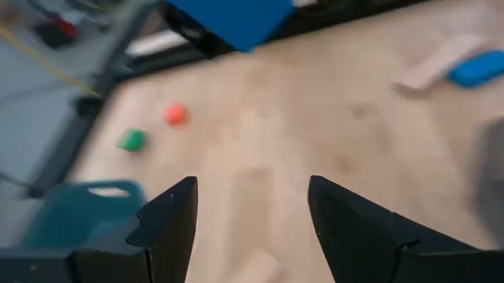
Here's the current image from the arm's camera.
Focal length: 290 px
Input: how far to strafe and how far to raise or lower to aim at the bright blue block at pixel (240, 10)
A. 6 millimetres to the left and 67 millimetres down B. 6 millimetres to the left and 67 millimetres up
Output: B. 6 millimetres to the left and 67 millimetres up
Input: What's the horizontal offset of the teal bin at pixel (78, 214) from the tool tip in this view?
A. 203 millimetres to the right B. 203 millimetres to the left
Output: B. 203 millimetres to the left
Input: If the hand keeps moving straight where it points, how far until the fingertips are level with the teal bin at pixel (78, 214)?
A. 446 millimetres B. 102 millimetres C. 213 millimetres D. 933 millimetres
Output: C. 213 millimetres
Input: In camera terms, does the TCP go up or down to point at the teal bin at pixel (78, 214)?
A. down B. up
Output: A. down
